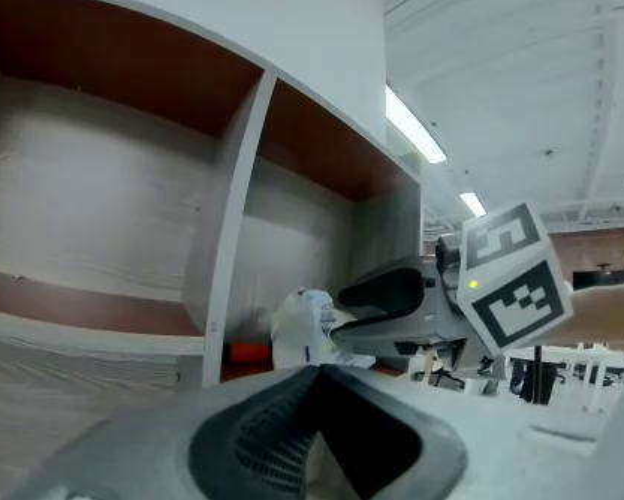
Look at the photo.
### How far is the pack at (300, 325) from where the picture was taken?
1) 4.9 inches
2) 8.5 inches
2

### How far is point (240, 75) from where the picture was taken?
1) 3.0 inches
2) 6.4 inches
2

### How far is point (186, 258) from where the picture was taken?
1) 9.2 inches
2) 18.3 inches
1

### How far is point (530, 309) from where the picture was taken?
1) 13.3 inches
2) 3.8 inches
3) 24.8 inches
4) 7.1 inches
2

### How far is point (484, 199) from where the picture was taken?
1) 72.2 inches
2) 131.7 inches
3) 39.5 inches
2

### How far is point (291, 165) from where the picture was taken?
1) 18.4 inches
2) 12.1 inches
2

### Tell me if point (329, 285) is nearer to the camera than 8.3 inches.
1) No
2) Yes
1

